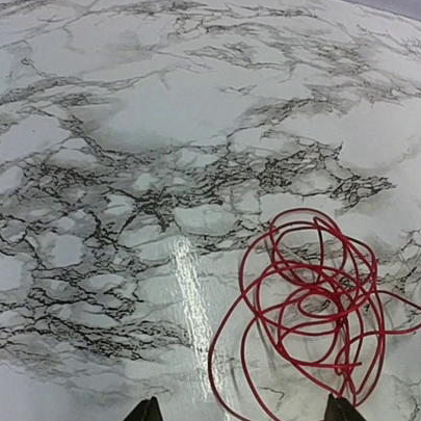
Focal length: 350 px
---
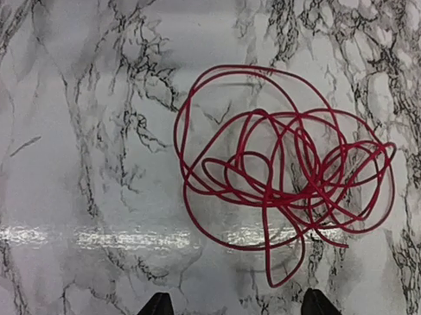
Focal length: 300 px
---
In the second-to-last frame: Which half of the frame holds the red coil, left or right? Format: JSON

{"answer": "right"}

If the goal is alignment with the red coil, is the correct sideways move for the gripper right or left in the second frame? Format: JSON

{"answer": "right"}

